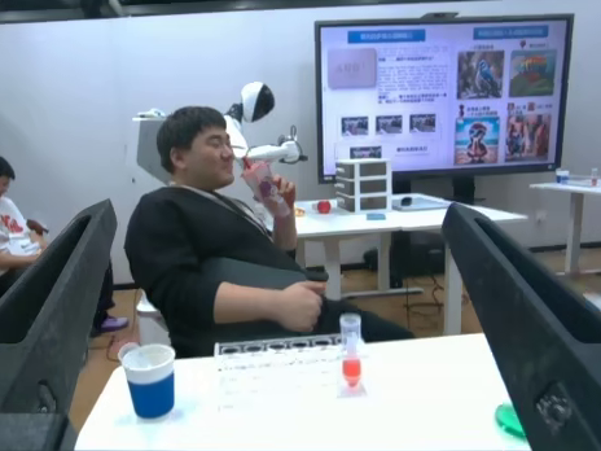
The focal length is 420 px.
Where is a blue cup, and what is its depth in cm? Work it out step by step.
Pixel: (145, 360)
Edges: (147, 346), (147, 417)
Apparent size = 417 - 346 = 71 px
Physical size ~ 9.9 cm
Depth = focal length * physical size / apparent size = 420 * 9.9 / 71 = 58.6 cm
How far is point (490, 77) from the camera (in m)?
3.038
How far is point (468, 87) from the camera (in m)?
3.050
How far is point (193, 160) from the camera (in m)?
1.236
